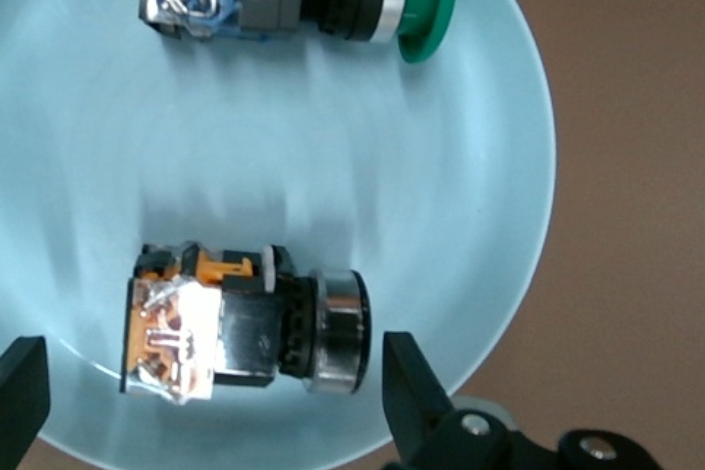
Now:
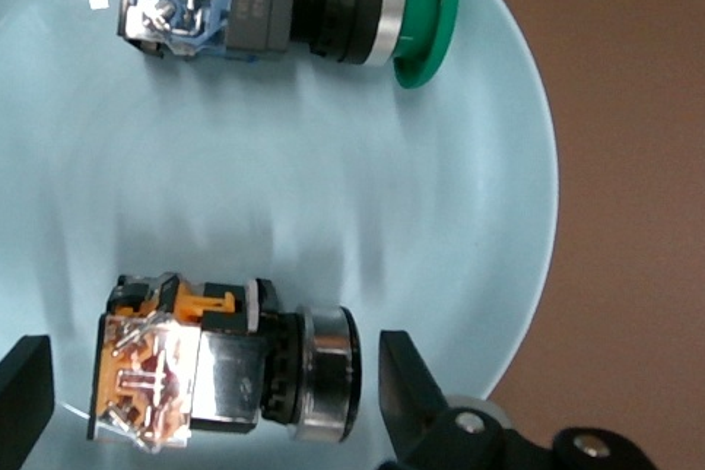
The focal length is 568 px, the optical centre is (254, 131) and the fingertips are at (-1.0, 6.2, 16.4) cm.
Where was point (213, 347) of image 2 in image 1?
[233, 307]
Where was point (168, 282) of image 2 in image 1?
[189, 250]
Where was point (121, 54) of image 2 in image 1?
[141, 36]
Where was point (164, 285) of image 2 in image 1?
[185, 253]
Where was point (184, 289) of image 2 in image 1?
[204, 256]
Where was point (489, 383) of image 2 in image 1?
[491, 340]
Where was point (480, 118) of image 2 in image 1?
[481, 92]
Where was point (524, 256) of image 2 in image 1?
[523, 222]
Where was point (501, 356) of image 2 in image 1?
[502, 316]
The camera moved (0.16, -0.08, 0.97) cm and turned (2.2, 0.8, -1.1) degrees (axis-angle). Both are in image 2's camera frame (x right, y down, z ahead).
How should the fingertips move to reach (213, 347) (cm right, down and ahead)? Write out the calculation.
In image 1: (233, 307)
Lens distortion: small
With the camera's turn undone = (233, 307) rotated by (-2.2, -0.8, 1.1) degrees = (221, 331)
Disparity in y = 331 - 347 = -16 px
Pixels from centre = 331 - 131 = 200 px
Depth = (focal length × move down - pixels from centre × move ahead) / disparity = (568 × (-0.08) - 200 × 0.97) / (-16) = (-45.44 - 194) / (-16) = -239.44 / (-16) = 15.0 cm
Right of the camera = (x - centre x) × depth / focal length = (213 - 254) × 15.0 / 568 = -1.1 cm
Down from the camera = (y - centre y) × depth / focal length = (347 - 131) × 15.0 / 568 = 5.7 cm
From the fingertips = (right, down, depth) - fingertips = (-1.1, 5.7, 15.0) - (-1.0, 6.2, 16.4) = (-0.1, -0.5, -1.4) cm
Between the fingers? yes
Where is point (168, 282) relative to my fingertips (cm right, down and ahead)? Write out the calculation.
In image 1: (189, 250)
Lens distortion: small
With the camera's turn undone = (189, 250) rotated by (-2.2, -0.8, 1.1) degrees = (178, 272)
Disparity in x = 178 - 168 = 10 px
Pixels from centre = 178 - 254 = -76 px
Depth = (focal length × move right - pixels from centre × move ahead) / disparity = (568 × 0.16 - (-76) × 0.97) / 10 = (90.88 - (-73.72)) / 10 = 164.6 / 10 = 16.5 cm
Right of the camera = (x - centre x) × depth / focal length = (168 - 254) × 16.5 / 568 = -2.5 cm
Down from the camera = (y - centre y) × depth / focal length = (282 - 131) × 16.5 / 568 = 4.4 cm
From the fingertips = (right, down, depth) - fingertips = (-2.5, 4.4, 16.5) - (-1.0, 6.2, 16.4) = (-1.5, -1.8, 0.1) cm
Between the fingers? no
